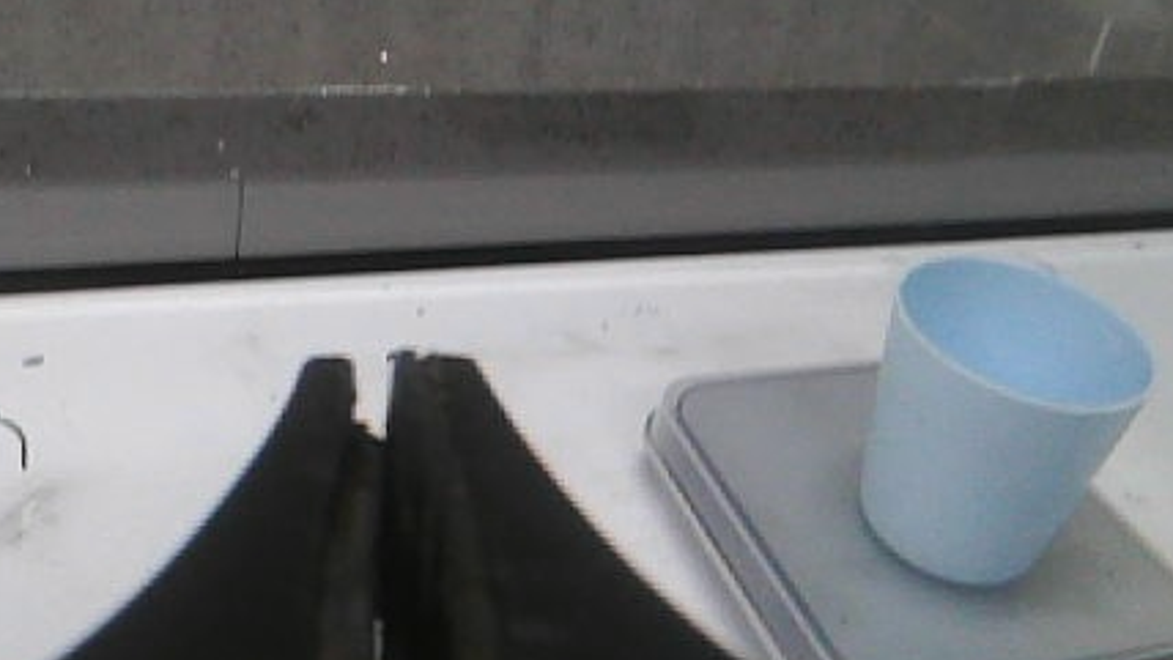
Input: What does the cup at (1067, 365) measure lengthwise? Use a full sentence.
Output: In real life, the cup at (1067, 365) is about 4.0 in long.
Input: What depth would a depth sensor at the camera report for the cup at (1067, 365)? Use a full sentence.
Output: From the look of it, the cup at (1067, 365) is 16.7 in from the camera.
